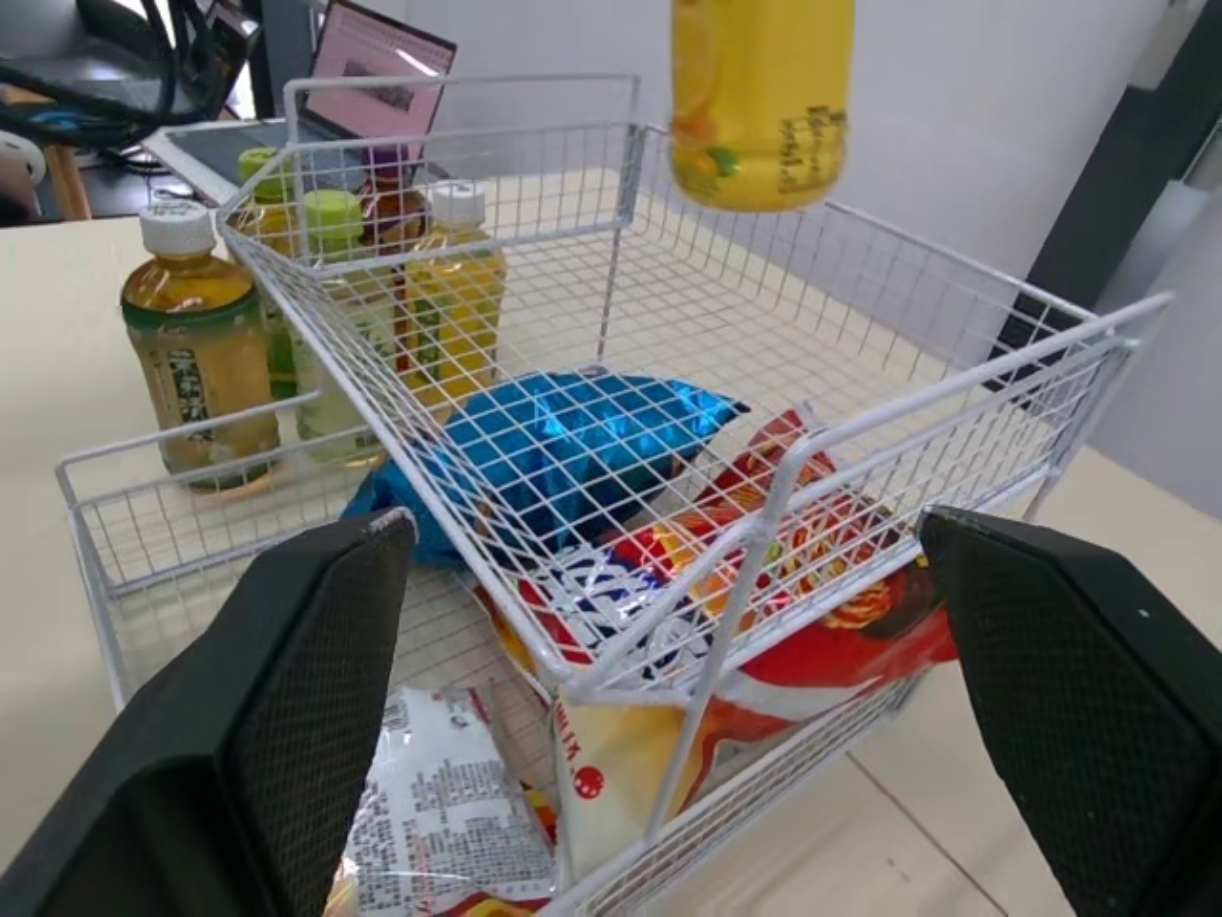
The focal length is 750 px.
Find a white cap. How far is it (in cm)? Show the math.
Position in the image: (176, 228)
Endpoints: (177, 201), (177, 255)
Size in the image = 255 − 201 = 54 px
Real size ≈ 2.5 cm
Distance from the camera = focal length × real size / size in the image = 750 × 2.5 / 54 = 34.7 cm
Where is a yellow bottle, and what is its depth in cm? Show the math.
Position in the image: (760, 65)
Endpoints: (674, 106), (846, 106)
Size in the image = 846 − 674 = 172 px
Real size ≈ 5.4 cm
Distance from the camera = focal length × real size / size in the image = 750 × 5.4 / 172 = 23.5 cm
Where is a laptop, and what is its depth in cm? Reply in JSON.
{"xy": [363, 42], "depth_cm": 111.8}
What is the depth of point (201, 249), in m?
0.344
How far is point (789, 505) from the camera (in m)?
0.142
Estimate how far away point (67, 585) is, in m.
0.341
